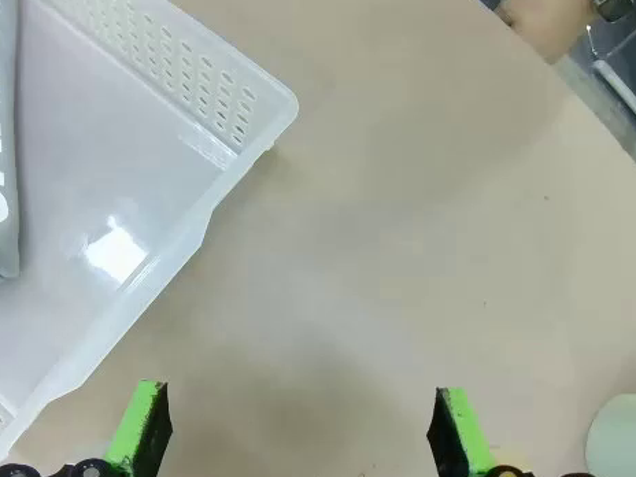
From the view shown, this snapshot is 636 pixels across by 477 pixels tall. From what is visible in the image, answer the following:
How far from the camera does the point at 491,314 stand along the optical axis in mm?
278

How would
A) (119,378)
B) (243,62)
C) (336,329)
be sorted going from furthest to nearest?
1. (336,329)
2. (119,378)
3. (243,62)

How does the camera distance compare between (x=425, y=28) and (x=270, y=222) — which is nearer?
(x=270, y=222)

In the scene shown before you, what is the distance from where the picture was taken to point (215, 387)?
239mm

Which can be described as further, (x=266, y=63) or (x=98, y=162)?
(x=266, y=63)

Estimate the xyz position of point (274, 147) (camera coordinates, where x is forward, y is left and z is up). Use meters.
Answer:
(0.267, 0.023, 0.050)

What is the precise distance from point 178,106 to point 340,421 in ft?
0.626

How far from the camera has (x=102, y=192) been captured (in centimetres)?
24.2

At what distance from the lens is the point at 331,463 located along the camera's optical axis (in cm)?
24.4

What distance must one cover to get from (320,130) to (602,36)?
1.701 metres

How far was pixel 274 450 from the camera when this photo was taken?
0.786 ft

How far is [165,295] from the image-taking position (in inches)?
9.50

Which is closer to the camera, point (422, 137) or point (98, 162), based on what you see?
point (98, 162)

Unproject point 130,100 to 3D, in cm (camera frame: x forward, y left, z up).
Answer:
(25.4, 10.3, 7.8)

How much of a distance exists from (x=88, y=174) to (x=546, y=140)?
28.9 cm

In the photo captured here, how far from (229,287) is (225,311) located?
0.042ft

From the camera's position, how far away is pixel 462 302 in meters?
0.275

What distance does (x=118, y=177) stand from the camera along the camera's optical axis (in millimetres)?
245

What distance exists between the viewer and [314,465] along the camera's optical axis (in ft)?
0.795

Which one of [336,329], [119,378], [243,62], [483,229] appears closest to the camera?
[243,62]

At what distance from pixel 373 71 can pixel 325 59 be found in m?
0.030

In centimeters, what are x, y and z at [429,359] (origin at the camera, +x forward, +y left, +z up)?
(26.5, -6.3, -6.7)

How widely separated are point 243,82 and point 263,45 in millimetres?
93
